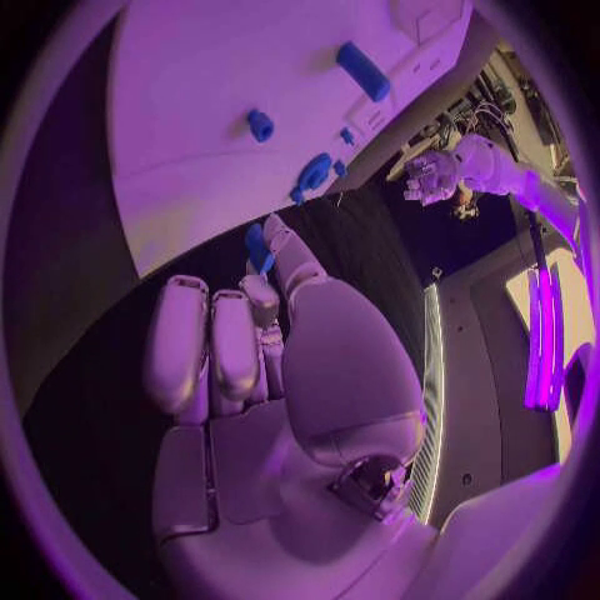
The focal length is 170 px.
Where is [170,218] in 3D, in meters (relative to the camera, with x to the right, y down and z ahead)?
(-0.098, -0.051, 0.104)

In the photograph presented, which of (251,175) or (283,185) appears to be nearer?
(251,175)

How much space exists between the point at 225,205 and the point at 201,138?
3.50 inches

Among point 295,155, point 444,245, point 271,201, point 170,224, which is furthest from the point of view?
point 444,245

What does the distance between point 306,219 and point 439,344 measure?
6.699ft

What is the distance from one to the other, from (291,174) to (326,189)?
0.653 ft

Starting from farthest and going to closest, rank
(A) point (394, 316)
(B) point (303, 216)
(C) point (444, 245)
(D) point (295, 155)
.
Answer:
(C) point (444, 245) > (A) point (394, 316) > (B) point (303, 216) > (D) point (295, 155)

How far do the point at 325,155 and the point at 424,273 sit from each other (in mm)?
3102

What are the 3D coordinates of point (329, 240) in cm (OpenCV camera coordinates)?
(19.0, -27.2, 93.2)

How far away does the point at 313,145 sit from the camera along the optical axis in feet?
0.552

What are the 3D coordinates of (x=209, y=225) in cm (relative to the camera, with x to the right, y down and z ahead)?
(-9.3, -6.4, 16.0)

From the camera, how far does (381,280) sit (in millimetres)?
1286

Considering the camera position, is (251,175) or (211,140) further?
(251,175)

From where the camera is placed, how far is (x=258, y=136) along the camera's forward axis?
7.5 cm

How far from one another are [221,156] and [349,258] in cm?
102.2

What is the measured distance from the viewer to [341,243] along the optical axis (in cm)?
101.8

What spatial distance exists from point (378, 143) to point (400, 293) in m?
1.545

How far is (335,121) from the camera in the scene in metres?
0.146

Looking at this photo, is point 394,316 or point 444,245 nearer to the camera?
point 394,316

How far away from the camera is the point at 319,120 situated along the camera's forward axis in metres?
0.129

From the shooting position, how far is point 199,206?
0.124 metres

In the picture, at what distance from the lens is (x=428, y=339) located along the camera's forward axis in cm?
181.7

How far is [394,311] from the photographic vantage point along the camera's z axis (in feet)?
4.275
